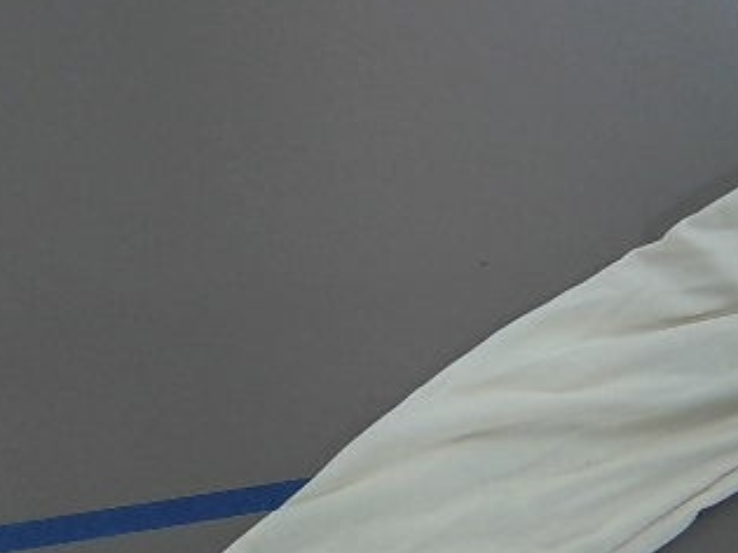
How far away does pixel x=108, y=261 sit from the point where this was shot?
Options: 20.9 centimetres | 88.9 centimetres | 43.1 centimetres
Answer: 43.1 centimetres
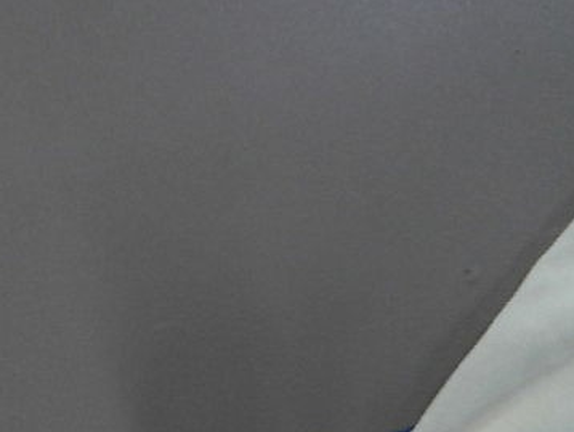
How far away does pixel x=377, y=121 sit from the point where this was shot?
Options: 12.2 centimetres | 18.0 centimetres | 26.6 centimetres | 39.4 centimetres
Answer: 18.0 centimetres
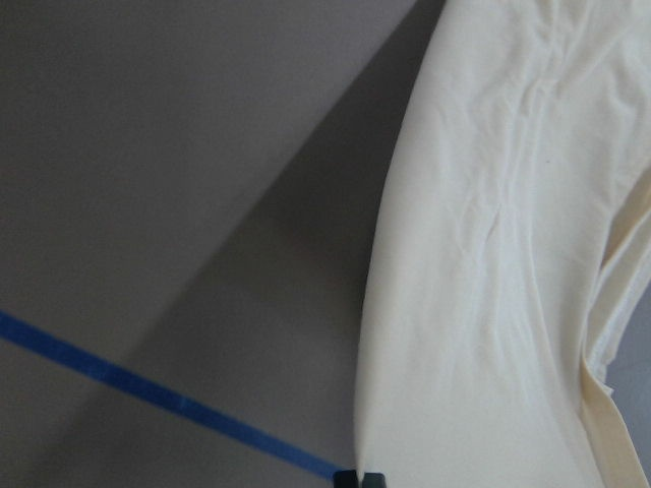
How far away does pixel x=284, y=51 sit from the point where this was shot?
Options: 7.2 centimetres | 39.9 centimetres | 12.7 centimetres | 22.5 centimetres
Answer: 22.5 centimetres
